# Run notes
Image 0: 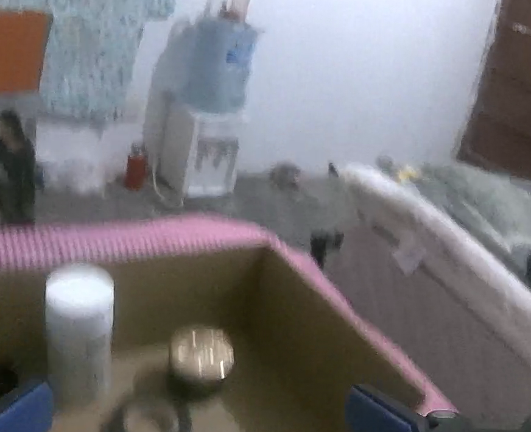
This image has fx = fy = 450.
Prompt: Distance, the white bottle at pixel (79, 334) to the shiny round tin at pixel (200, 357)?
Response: 111 millimeters

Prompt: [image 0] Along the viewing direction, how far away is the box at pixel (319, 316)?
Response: 378 millimeters

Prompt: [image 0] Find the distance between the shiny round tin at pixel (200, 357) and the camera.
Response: 363 millimeters

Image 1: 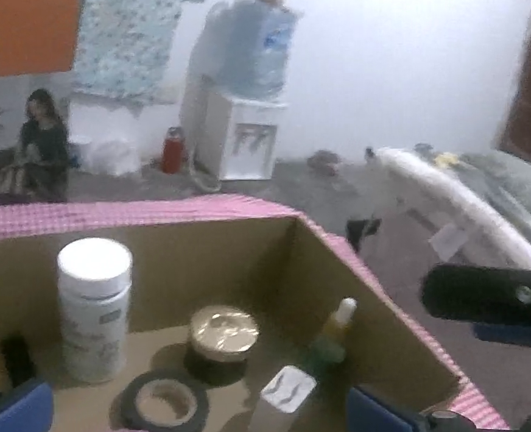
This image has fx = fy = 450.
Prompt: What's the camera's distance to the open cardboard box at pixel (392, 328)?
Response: 315 millimeters

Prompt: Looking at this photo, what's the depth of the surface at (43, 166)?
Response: 1082 millimeters

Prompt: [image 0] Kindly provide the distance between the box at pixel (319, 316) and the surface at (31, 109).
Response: 942 millimeters

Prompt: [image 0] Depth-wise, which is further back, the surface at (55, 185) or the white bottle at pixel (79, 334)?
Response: the surface at (55, 185)

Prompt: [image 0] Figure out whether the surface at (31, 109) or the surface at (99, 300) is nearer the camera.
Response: the surface at (99, 300)

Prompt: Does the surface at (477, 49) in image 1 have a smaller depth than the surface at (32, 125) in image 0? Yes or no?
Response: no

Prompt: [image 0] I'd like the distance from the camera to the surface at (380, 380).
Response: 324 millimeters

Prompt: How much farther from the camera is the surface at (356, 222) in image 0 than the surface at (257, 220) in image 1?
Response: 518 millimeters

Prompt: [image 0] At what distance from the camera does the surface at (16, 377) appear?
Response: 318 millimeters

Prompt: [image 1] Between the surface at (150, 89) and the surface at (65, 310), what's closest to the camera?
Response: the surface at (65, 310)

